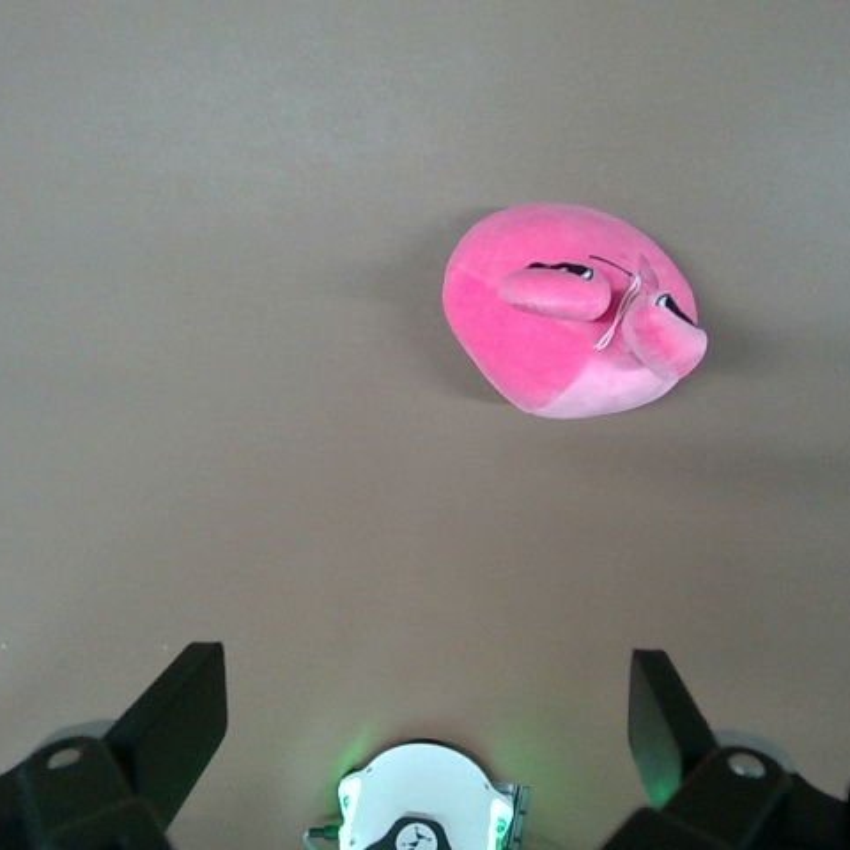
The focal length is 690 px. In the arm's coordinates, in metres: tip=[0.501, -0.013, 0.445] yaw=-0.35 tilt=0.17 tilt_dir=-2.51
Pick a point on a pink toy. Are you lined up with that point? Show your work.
Pink toy: pixel (565, 301)
Going straight down, the gripper lands at: (507, 389)
Offset right in the image ≈ 0.041 m
Offset up in the image ≈ 0.081 m
Image right, in the arm's axes = (cos(yaw), sin(yaw)) = (cos(-0.35), sin(-0.35)) = (0.939, -0.343)
Image up, in the arm's axes = (-sin(yaw), cos(yaw)) = (0.343, 0.939)
Move = offset right · image right + offset up · image up = 0.041 · (0.939, -0.343) + 0.081 · (0.343, 0.939) = (0.066, 0.062) m
Goal = tip + move = (0.501, -0.013) + (0.066, 0.062) = (0.567, 0.049) m
Length of the move = √(0.066² + 0.062²) = 0.091 m
Lined up (within 0.02 m)? 0.091 ≥ 0.02, so no
